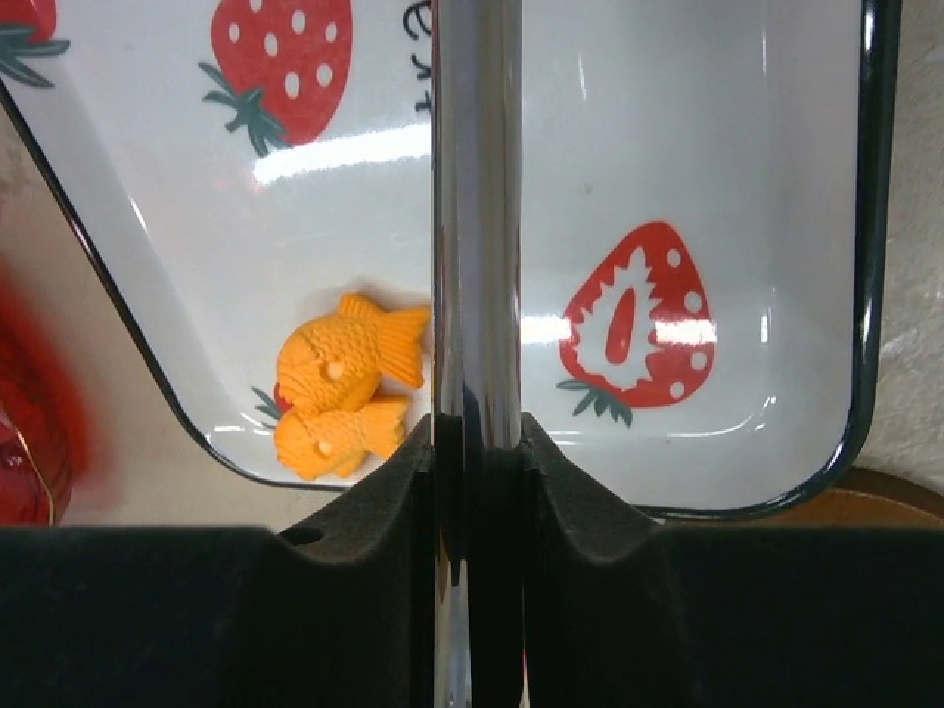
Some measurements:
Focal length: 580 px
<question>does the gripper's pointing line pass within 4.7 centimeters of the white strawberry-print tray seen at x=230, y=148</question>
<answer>No.</answer>
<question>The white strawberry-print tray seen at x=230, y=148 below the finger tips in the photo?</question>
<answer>No.</answer>
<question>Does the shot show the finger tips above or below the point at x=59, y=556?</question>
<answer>Above.</answer>
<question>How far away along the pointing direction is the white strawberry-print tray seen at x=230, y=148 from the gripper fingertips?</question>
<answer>96 millimeters.</answer>
